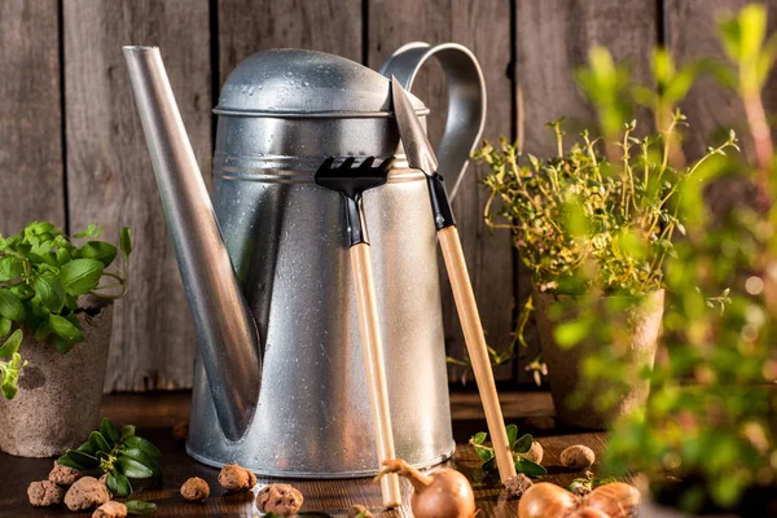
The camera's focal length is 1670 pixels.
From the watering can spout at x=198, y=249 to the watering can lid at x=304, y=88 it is 107 mm.
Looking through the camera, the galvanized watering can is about 936 mm away.
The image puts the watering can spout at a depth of 916 mm.
